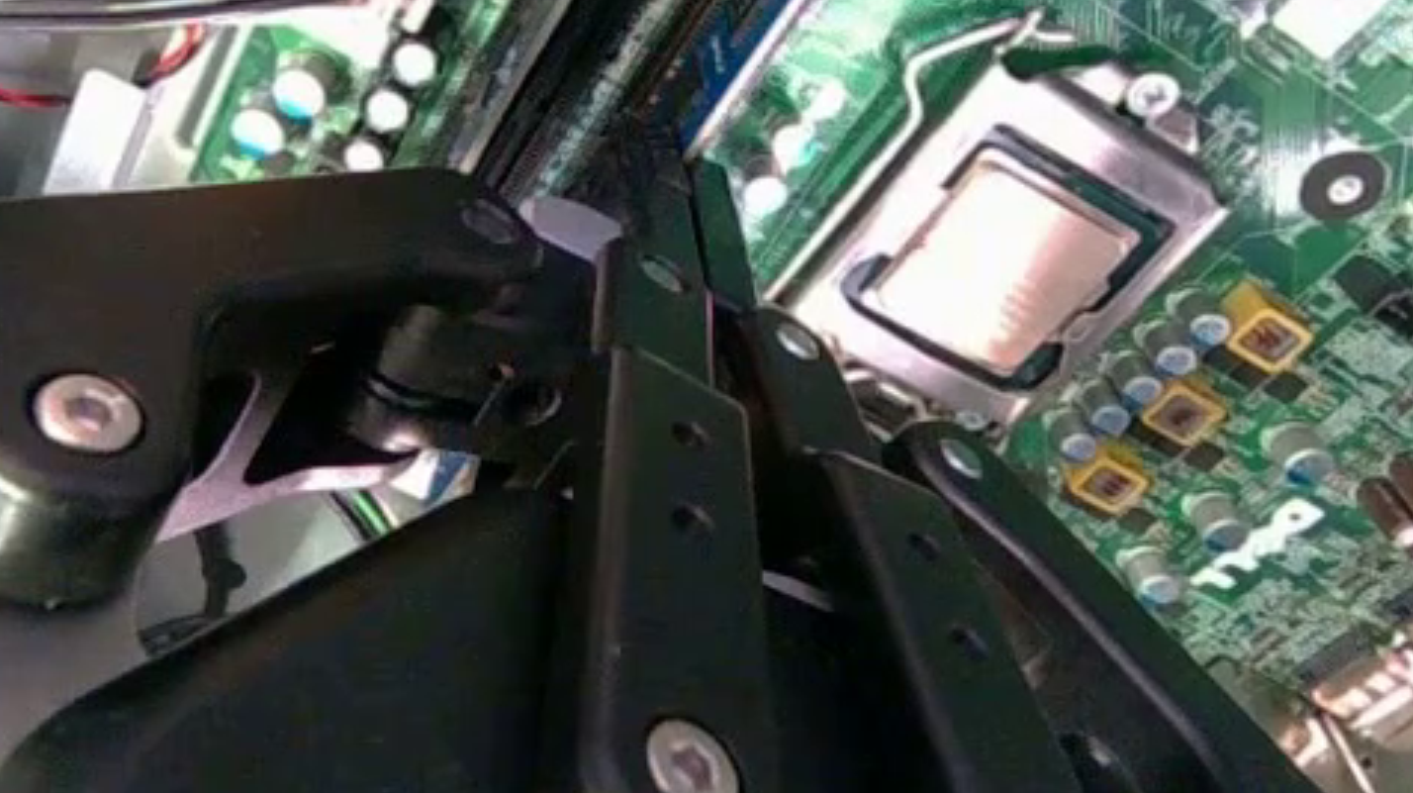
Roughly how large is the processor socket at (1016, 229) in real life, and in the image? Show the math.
Actual span ≈ 5.5 cm
Opposite edges: (883, 375), (1119, 116)
Span in pixels = sqrt((1119 - 883)^2 + (375 - 116)^2) = 350 px
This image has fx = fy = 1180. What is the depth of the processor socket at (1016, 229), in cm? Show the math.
Distance from the camera = focal length * actual span / span in pixels = 1180 * 5.5 / 350 = 18.5 cm
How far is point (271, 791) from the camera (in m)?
0.060
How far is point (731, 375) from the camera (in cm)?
12.6
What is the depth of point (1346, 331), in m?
0.192
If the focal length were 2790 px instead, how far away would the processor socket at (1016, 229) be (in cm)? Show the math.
Distance from the camera = focal length * actual span / span in pixels = 2790 * 5.5 / 350 = 43.8 cm
